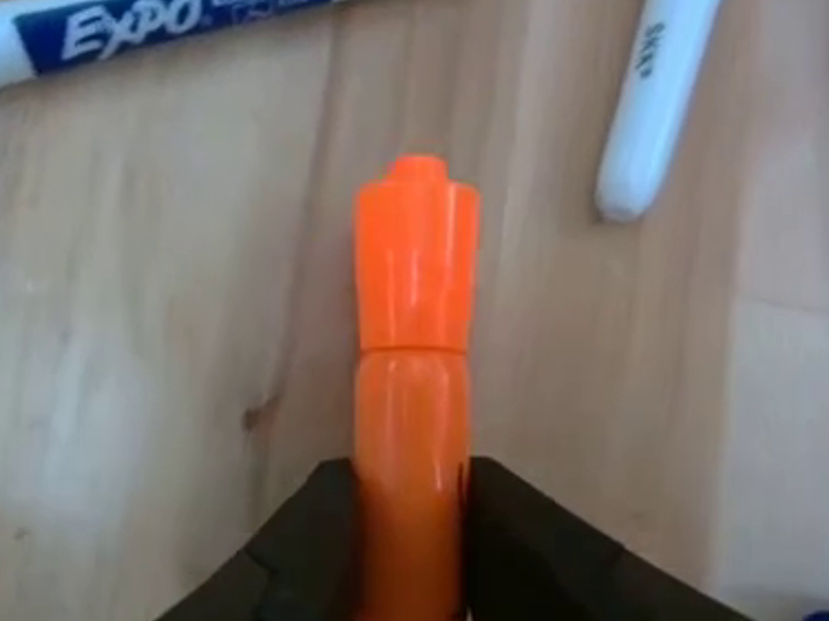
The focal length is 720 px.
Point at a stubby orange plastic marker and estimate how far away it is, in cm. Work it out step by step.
Location: (418, 211)
Edges: (353, 458), (466, 461)
Span in pixels = sqrt((466 - 353)^2 + (461 - 458)^2) = 113 px
Actual span: about 1.5 cm
Depth = focal length * actual span / span in pixels = 720 * 1.5 / 113 = 9.6 cm
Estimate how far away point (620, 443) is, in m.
0.119
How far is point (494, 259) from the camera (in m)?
0.119
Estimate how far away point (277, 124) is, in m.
0.117
